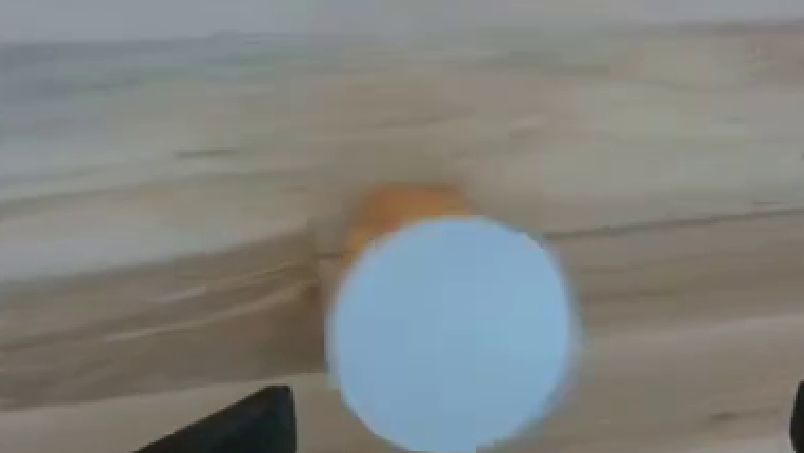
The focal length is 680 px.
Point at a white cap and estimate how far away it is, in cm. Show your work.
Location: (455, 314)
Opposite edges: (338, 383), (568, 284)
Apparent size = sqrt((568 - 338)**2 + (383 - 284)**2) = 250 px
Physical size ~ 4.6 cm
Distance from the camera = focal length * physical size / apparent size = 680 * 4.6 / 250 = 12.5 cm
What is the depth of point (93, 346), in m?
0.177
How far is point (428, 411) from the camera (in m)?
0.128
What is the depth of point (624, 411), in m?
0.219
